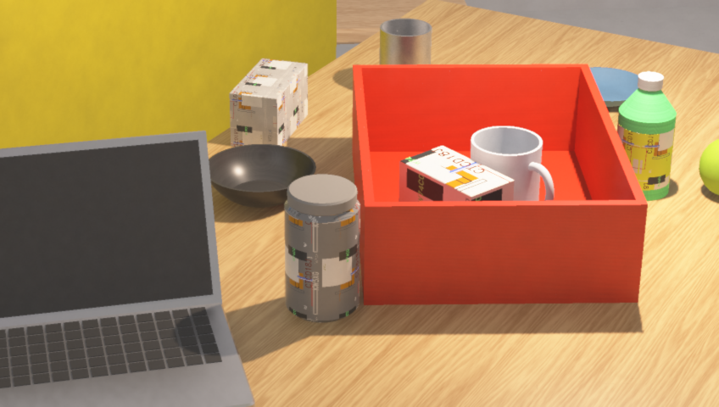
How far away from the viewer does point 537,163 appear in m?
1.926

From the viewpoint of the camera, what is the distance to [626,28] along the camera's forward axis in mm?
4338

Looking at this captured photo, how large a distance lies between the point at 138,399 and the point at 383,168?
600 mm

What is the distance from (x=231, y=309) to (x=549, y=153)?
557 millimetres

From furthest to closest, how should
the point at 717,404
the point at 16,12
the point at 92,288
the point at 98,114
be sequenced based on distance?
1. the point at 98,114
2. the point at 16,12
3. the point at 92,288
4. the point at 717,404

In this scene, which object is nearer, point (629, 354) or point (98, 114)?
point (629, 354)

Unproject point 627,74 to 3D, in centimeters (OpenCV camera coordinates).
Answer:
(38.0, -18.4, 233.7)

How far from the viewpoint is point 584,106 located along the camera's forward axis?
81.25 inches

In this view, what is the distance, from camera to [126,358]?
166.1cm

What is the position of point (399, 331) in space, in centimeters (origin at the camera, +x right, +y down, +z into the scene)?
(4.3, 13.6, 173.5)

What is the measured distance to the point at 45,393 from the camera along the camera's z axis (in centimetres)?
160.3

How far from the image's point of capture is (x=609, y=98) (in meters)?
2.296

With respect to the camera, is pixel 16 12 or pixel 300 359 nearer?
pixel 300 359

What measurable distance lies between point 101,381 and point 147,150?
0.262 meters

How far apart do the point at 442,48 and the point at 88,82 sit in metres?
0.560

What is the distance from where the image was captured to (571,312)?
1.775 meters

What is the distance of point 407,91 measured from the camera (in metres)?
2.096
